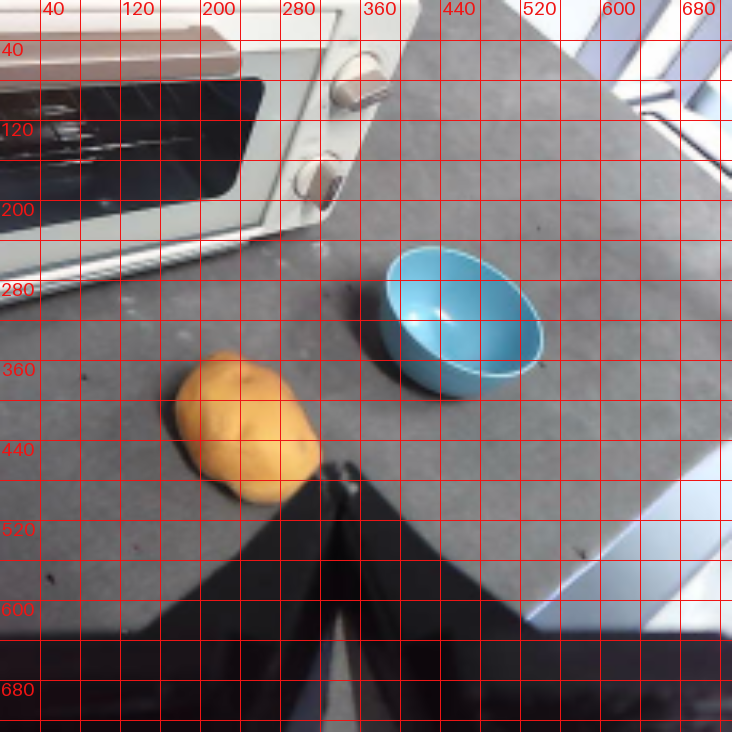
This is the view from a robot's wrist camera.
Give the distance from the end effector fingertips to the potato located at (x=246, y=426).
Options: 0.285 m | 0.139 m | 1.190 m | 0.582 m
0.285 m
